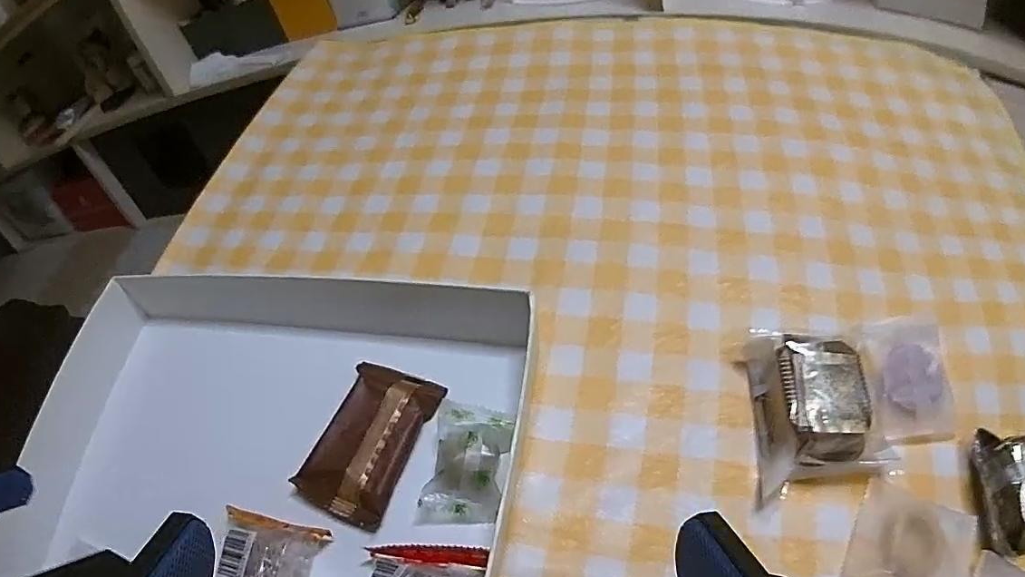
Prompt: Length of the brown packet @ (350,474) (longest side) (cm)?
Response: Roughly 8.8 centimeters.

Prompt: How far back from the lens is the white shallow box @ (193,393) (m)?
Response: Roughly 0.357 meters.

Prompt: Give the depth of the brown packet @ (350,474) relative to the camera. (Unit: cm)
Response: Roughly 28.7 centimeters.

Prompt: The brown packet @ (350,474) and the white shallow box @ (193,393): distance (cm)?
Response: Roughly 14.6 centimeters.

